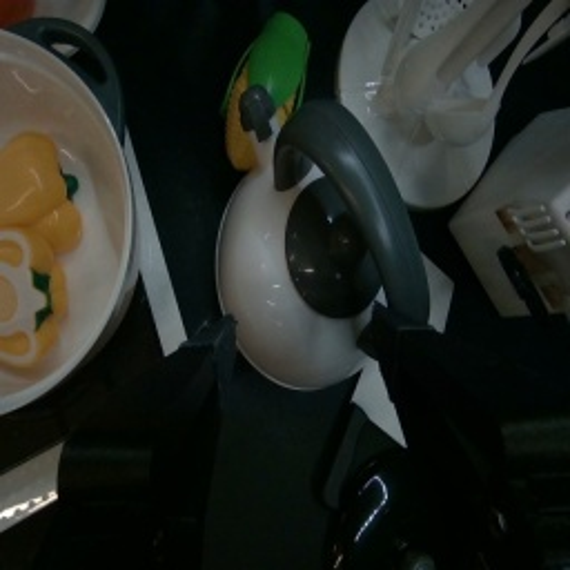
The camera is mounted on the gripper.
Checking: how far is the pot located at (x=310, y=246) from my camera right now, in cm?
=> About 18.6 cm.
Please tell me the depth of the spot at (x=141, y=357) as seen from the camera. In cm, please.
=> Somewhere near 21.0 cm.
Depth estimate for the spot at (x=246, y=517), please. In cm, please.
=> Looks like 23.5 cm.
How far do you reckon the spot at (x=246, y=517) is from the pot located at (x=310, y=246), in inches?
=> About 5.8 in apart.
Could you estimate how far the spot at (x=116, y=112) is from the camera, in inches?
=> I'd estimate 6.5 in.
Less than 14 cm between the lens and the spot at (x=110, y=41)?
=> No.
